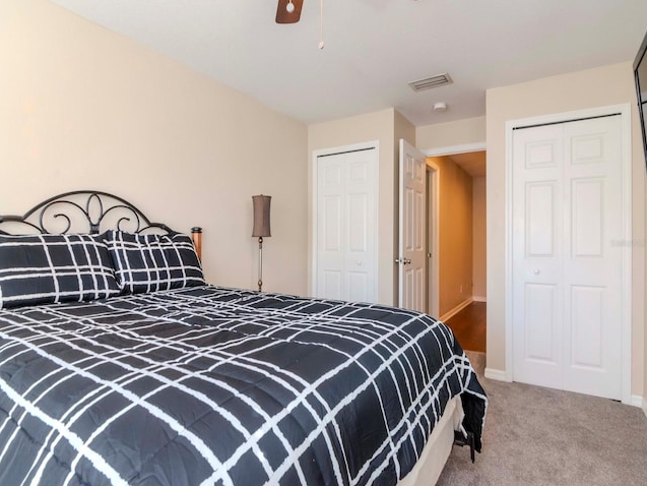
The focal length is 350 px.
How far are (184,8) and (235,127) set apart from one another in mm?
1124

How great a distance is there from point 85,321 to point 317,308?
0.92 meters

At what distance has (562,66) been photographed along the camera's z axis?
8.56 ft

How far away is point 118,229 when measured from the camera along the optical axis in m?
2.26

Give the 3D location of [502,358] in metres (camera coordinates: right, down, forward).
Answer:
(1.49, 0.96, 2.94)

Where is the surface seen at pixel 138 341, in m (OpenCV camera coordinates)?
(-0.57, 0.30, 1.09)

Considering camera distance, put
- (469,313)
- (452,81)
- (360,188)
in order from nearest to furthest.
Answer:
(452,81), (360,188), (469,313)

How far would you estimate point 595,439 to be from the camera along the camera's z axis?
79.6 inches

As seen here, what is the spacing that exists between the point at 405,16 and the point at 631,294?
2.44 meters

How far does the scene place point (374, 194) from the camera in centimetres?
359

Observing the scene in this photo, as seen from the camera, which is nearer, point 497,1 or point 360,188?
point 497,1

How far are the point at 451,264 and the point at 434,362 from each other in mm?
4344

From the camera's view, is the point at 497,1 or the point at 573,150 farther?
the point at 573,150

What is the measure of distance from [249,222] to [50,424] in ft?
8.50

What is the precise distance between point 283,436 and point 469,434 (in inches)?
57.1

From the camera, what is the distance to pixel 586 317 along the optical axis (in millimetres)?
2671

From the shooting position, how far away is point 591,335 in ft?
8.71

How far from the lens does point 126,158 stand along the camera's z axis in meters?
2.30

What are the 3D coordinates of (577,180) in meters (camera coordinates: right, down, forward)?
(1.92, -0.47, 2.68)

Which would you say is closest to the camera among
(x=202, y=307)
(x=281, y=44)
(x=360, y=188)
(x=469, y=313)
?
(x=202, y=307)

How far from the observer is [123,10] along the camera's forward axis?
204cm

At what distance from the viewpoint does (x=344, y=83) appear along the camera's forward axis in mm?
2947

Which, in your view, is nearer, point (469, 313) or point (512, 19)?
point (512, 19)
